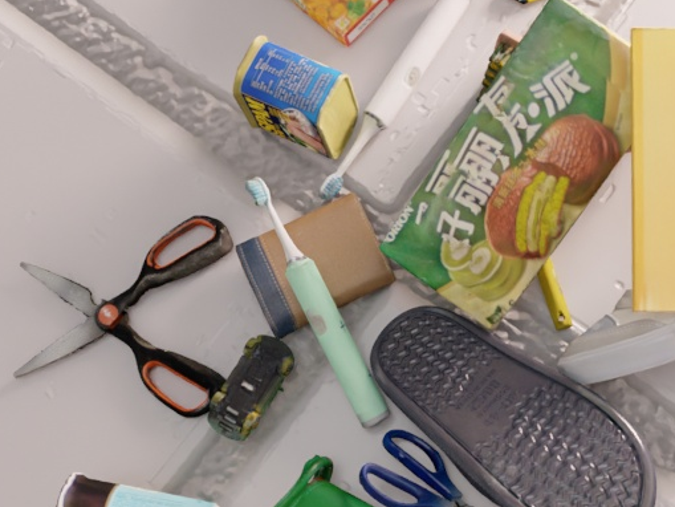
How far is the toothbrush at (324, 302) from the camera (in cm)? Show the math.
Opposite edges: (255, 177), (377, 423)
Actual size parallel to the image plane: about 22.3 cm
Size in pixels = sqrt((377 - 255)^2 + (423 - 177)^2) = 275 px
Focal length: about 1220 px
Depth = focal length * actual size / size in pixels = 1220 * 22.3 / 275 = 98.9 cm
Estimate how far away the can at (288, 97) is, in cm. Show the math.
Opposite edges: (236, 70), (356, 124)
Actual size parallel to the image plane: about 11.1 cm
Size in pixels = sqrt((356 - 236)^2 + (124 - 70)^2) = 132 px
Depth = focal length * actual size / size in pixels = 1220 * 11.1 / 132 = 102.6 cm
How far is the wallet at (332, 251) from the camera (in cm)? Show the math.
Opposite edges: (253, 293), (376, 235)
Actual size parallel to the image plane: about 11.5 cm
Size in pixels = sqrt((376 - 253)^2 + (293 - 235)^2) = 136 px
Depth = focal length * actual size / size in pixels = 1220 * 11.5 / 136 = 103.2 cm
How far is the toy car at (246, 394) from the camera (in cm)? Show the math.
Opposite edges: (279, 338), (222, 435)
Actual size parallel to the image plane: about 9.2 cm
Size in pixels = sqrt((279 - 222)^2 + (435 - 338)^2) = 113 px
Depth = focal length * actual size / size in pixels = 1220 * 9.2 / 113 = 99.3 cm
